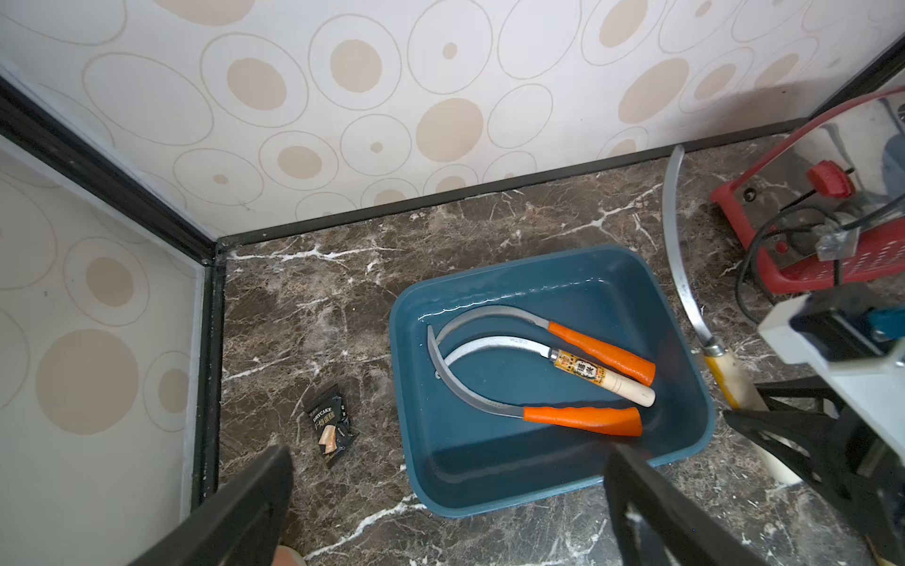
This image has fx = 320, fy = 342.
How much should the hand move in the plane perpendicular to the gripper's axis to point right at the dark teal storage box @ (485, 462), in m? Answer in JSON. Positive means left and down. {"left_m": -0.046, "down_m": 0.276}
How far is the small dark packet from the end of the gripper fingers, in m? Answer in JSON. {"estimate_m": 0.356}
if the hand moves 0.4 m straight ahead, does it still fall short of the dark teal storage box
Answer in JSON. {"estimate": false}
